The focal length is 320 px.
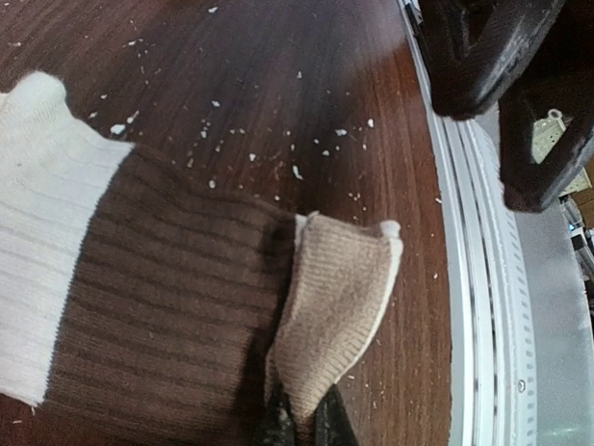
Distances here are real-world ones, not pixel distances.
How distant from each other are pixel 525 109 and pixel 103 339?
16.0 cm

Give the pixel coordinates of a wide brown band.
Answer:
(167,309)

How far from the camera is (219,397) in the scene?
8.4 centimetres

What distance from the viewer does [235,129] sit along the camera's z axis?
12.9 centimetres

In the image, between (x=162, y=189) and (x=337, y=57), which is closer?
(x=162, y=189)

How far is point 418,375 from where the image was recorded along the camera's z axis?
13.5 cm

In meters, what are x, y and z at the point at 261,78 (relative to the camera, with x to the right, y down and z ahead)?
(-0.018, -0.072, 0.151)

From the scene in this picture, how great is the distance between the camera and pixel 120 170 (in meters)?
0.095

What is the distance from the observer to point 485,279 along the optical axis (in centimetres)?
20.2

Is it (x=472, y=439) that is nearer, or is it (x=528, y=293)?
(x=472, y=439)

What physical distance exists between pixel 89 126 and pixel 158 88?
3.4 cm

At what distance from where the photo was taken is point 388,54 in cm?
25.7

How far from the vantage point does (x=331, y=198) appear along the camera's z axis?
0.144m

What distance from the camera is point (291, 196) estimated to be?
0.132m

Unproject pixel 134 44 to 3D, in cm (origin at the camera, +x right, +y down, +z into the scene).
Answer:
(-7.2, -7.9, 11.6)

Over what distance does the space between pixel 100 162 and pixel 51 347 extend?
0.192 ft

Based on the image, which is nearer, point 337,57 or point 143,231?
point 143,231

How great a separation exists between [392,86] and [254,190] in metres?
0.170
